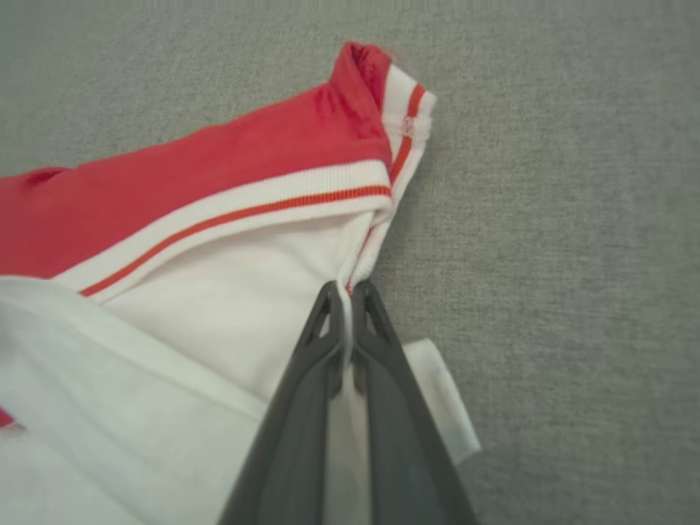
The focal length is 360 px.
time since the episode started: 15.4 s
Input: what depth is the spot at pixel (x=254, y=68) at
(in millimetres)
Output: 163
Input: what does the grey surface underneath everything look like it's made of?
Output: woven fabric
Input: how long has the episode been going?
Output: 15.4 s
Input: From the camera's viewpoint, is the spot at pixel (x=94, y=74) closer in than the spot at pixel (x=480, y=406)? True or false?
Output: False.
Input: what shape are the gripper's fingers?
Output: long and tapered, narrowing at the tips
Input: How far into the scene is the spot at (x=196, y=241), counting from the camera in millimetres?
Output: 117
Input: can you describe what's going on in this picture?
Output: a gripper with two dark fingers is reaching in from the bottom and pinching the edge of some cloth. the cloth is red and white with striped trim, and it lies crumpled and folded on a plain grey surface.
